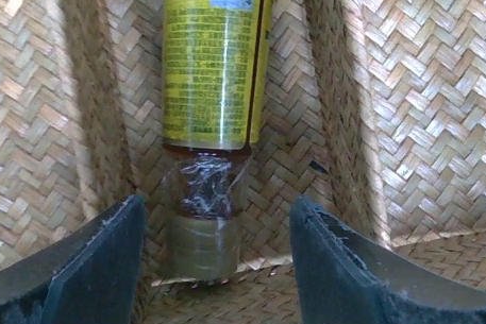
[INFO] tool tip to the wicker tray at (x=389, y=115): 9 cm.
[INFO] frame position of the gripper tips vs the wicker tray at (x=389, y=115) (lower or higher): Lower.
